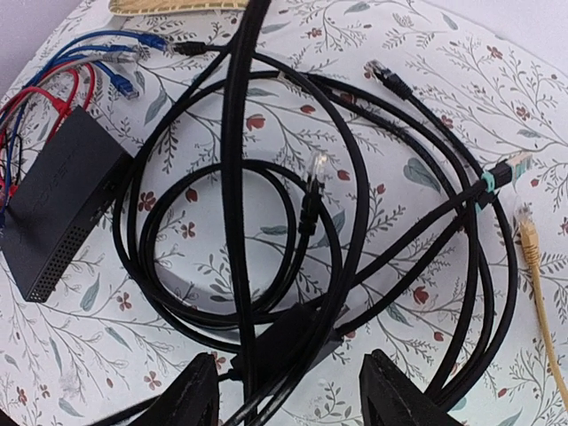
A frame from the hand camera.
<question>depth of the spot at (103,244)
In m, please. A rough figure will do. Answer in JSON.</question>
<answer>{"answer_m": 0.21}</answer>
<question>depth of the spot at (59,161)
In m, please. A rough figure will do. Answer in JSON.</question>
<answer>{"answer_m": 0.22}</answer>
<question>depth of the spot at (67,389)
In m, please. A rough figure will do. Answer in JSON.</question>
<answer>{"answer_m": 0.18}</answer>
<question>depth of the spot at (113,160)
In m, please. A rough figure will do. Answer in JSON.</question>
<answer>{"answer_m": 0.21}</answer>
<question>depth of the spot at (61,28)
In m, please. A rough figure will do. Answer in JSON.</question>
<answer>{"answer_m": 0.33}</answer>
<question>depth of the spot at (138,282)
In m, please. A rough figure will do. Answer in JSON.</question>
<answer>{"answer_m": 0.19}</answer>
